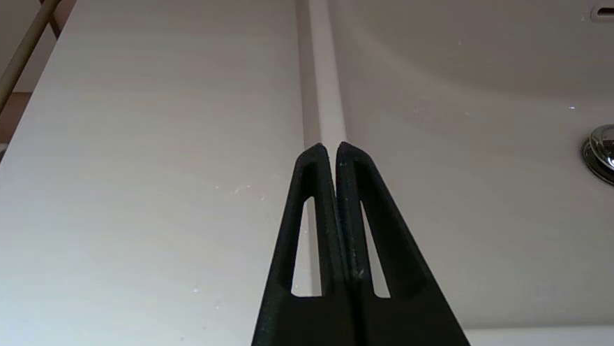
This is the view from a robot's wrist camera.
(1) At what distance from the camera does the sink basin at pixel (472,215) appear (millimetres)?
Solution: 383
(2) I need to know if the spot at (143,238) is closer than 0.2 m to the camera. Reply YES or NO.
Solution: NO
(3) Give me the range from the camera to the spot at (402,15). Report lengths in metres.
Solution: 0.431
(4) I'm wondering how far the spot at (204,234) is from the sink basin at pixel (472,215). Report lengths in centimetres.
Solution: 22.7
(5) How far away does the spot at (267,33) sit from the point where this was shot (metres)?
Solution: 0.434
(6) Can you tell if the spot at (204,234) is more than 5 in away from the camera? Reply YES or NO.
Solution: YES
